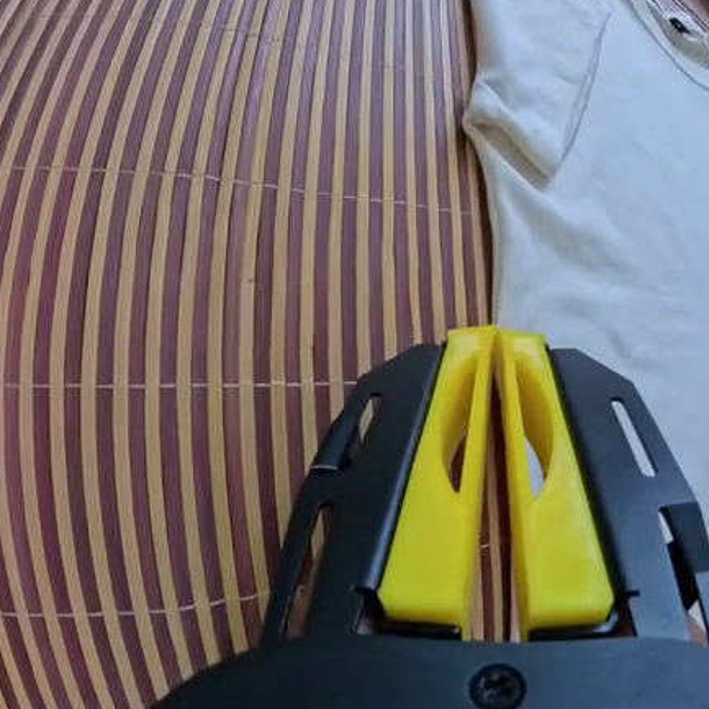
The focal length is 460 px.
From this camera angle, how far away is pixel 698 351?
0.33 meters

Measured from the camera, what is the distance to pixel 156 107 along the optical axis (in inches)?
8.32

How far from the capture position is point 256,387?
0.21m

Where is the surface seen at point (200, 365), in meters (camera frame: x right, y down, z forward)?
(-0.069, 0.005, 0.207)

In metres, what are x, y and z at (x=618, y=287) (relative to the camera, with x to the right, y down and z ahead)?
(0.186, -0.048, 0.290)

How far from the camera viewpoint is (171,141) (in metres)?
0.21

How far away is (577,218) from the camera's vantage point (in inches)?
10.98

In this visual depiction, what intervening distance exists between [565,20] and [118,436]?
43.8 cm

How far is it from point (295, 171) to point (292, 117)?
34 millimetres

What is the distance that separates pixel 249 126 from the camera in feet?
0.75

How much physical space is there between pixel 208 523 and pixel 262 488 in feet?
0.10

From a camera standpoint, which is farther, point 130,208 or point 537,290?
point 537,290

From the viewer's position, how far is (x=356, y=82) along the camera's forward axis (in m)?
0.25

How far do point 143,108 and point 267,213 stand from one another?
87mm

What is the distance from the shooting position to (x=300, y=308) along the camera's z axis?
226 mm

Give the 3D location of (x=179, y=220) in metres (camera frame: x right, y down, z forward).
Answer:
(-0.085, -0.061, 0.211)

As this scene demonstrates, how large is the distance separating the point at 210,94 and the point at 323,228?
0.316 feet

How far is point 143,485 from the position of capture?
0.627 feet

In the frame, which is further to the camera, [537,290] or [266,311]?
[537,290]

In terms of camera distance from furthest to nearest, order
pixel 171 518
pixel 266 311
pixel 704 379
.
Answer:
pixel 704 379 > pixel 266 311 > pixel 171 518

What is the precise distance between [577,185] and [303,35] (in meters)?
0.21

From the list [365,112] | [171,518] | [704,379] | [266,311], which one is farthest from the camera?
[704,379]

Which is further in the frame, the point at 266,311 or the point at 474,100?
the point at 474,100
